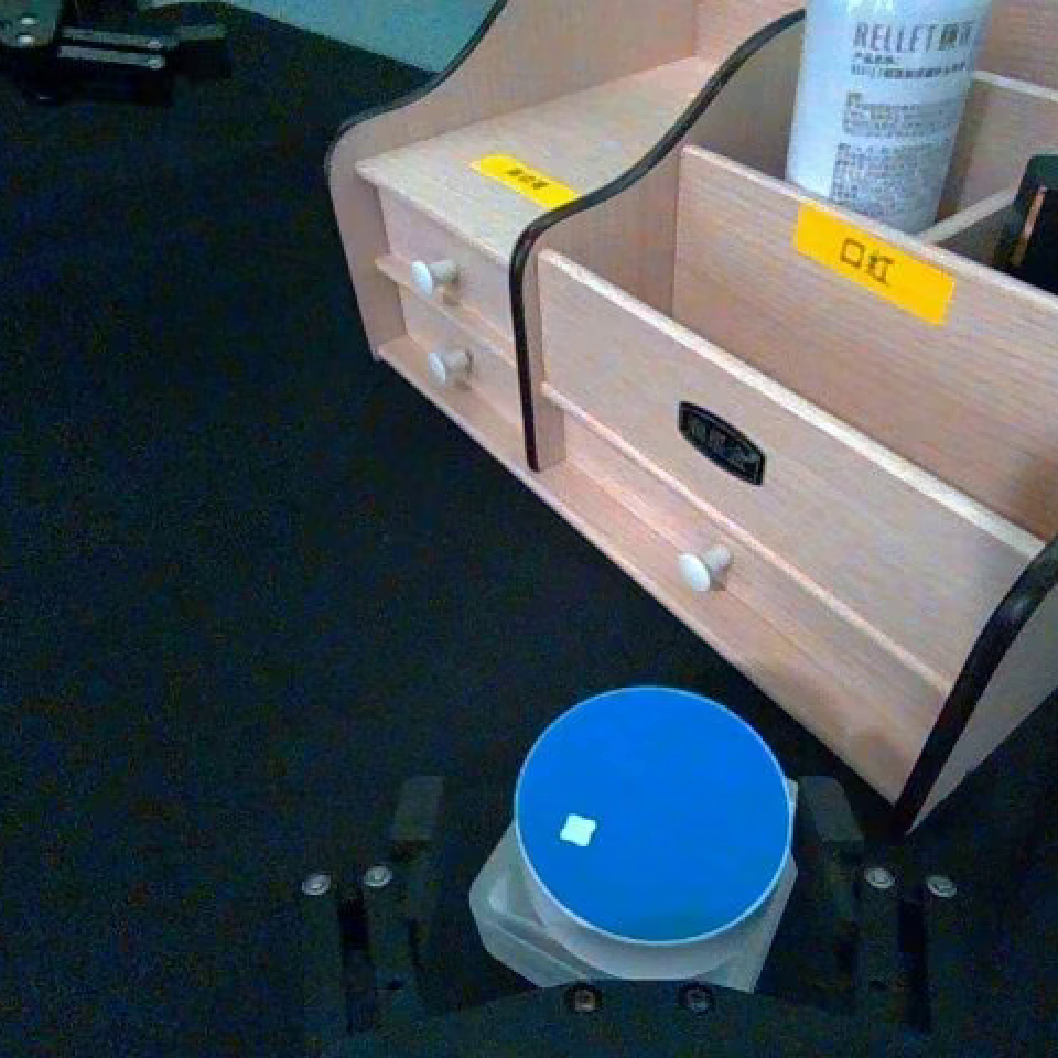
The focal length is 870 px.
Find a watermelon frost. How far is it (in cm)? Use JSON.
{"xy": [655, 805], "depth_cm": 16.3}
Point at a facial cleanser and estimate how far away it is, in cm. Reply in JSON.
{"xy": [891, 89], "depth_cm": 21.3}
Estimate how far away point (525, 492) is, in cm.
31.3
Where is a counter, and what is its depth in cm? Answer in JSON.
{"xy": [146, 552], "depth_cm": 29.7}
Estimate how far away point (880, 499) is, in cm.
18.7
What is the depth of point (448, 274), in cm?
30.0
